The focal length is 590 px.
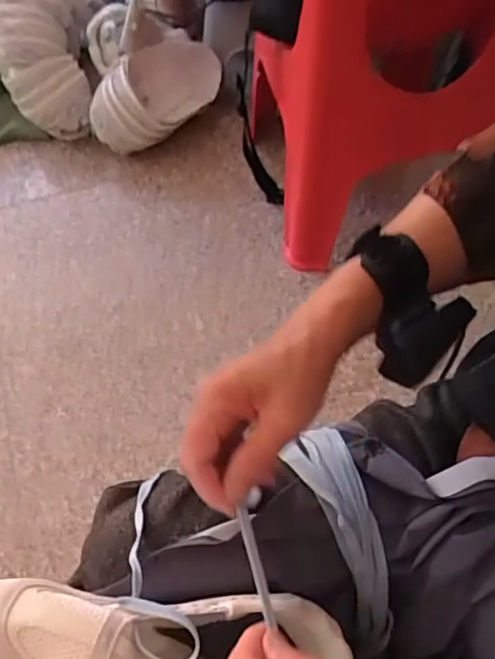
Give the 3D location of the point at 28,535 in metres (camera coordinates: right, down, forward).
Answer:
(-0.333, 0.314, 0.851)

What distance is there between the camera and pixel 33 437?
3.098ft

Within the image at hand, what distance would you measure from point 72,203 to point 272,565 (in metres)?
0.997

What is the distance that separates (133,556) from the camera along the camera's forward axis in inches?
14.29

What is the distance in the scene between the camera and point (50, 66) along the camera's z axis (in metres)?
1.278

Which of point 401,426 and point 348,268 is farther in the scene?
point 401,426

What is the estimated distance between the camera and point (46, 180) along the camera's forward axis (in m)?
1.271

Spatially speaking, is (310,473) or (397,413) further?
(397,413)

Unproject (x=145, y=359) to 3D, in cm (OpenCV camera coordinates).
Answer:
(-17.8, 5.7, 103.1)

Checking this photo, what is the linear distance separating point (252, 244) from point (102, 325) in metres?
0.324

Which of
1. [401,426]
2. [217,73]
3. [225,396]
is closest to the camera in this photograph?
[225,396]

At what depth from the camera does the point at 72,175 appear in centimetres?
126.8

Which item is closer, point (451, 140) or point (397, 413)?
point (397, 413)

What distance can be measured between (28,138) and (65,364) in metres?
0.595

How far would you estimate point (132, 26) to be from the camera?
1.241 m

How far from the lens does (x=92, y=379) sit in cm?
99.4

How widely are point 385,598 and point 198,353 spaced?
2.193ft

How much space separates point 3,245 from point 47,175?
0.186m

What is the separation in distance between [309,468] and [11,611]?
222mm

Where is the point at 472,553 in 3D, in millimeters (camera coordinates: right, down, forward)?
(150, 149, 372)

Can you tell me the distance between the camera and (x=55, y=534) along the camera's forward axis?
848 mm

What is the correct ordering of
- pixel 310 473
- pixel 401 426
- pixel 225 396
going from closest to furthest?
pixel 225 396 → pixel 310 473 → pixel 401 426

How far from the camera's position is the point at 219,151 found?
4.301 feet
